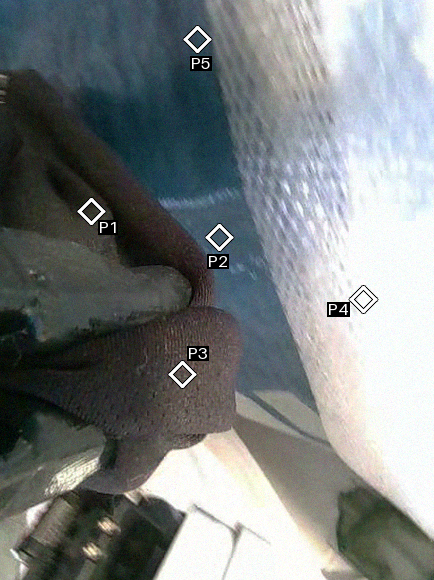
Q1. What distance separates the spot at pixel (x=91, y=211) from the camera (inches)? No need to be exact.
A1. Approx. 4in.

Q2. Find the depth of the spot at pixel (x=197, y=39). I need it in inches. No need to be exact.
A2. Approx. 7in.

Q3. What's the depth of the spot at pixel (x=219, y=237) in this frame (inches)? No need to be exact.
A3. Approx. 9in.

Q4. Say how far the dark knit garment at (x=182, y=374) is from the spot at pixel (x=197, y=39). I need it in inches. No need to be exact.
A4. Approx. 6in.

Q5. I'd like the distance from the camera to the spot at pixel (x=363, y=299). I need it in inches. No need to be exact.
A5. Approx. 7in.

